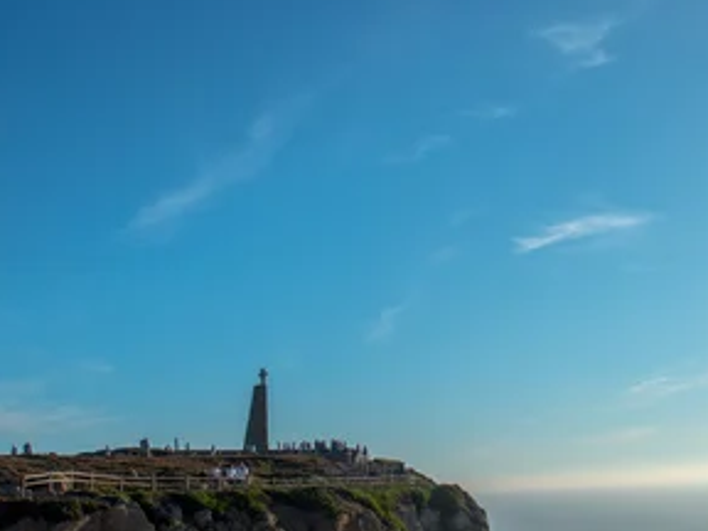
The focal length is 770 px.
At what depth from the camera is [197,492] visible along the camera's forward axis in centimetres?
2781

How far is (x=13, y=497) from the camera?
24422mm

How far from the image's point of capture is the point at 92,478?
1126 inches

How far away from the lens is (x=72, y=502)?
24326 millimetres

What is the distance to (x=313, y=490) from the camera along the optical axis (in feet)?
102

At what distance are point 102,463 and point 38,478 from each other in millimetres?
11791

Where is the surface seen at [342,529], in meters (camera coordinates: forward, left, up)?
(28.94, 0.33, -10.16)

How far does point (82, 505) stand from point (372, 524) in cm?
1124

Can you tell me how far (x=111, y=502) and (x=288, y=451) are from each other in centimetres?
3224

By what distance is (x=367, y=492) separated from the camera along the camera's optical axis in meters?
34.5

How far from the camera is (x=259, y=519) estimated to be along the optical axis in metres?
27.4

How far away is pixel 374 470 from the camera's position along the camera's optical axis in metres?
45.2

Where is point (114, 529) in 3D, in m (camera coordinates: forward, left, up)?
(23.65, 7.12, -8.07)

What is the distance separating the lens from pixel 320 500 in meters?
30.0

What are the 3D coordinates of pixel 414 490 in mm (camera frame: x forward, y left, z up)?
(39286, -3246, -11842)
